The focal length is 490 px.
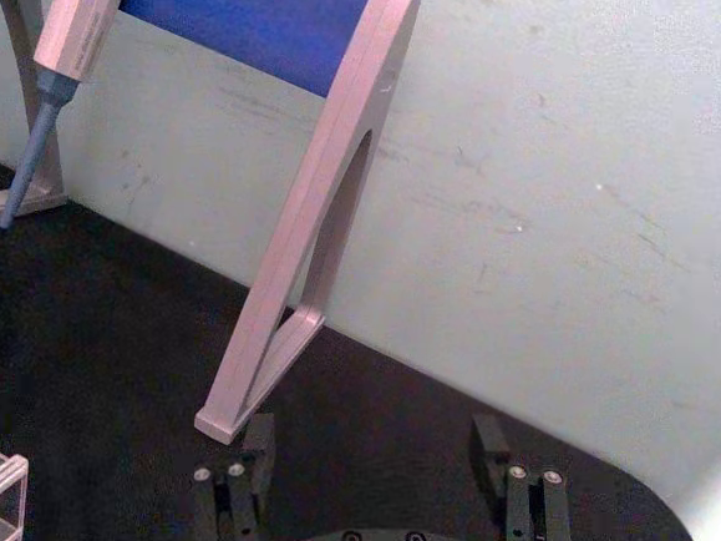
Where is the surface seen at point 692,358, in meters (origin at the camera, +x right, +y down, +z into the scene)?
(0.262, 0.069, 0.387)

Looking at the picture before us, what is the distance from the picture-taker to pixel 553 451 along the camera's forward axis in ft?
1.33

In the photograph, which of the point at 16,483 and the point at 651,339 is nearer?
the point at 16,483

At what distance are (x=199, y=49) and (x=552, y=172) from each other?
11.93 inches

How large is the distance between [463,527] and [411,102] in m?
0.30

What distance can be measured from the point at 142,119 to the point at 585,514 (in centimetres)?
49.1

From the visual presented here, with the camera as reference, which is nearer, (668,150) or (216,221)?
(668,150)

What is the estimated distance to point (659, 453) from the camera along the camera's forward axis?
42.0cm

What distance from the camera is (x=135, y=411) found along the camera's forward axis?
0.29 m

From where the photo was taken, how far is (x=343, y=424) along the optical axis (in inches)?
13.71

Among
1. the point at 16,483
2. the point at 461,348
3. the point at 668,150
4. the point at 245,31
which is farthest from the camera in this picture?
the point at 461,348

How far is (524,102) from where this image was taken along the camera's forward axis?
356 millimetres

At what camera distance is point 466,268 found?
40.7 centimetres

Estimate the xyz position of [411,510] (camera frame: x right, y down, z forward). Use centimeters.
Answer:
(3.2, 15.0, 30.5)

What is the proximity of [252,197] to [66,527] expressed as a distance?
29.0cm

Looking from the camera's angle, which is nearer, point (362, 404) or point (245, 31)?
point (245, 31)

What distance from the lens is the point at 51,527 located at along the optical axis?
221 millimetres

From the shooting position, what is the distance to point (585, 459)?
41.4cm

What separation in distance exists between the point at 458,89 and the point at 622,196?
143 mm

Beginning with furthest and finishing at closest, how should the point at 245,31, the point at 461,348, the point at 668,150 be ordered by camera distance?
1. the point at 461,348
2. the point at 668,150
3. the point at 245,31

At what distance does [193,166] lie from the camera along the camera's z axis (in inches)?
17.58

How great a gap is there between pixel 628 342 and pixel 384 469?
22.4 centimetres

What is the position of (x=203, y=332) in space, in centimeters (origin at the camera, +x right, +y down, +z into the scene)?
(-12.3, 4.8, 38.1)
